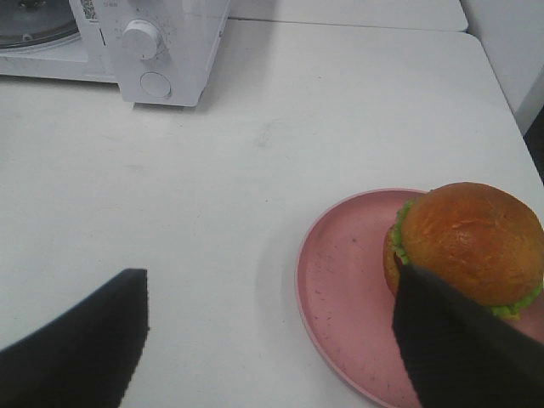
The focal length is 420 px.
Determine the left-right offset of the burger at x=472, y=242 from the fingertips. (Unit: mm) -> 141 mm to the right
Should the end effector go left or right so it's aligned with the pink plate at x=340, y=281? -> right
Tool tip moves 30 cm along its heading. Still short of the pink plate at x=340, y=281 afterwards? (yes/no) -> no
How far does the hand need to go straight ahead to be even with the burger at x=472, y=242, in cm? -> 16 cm
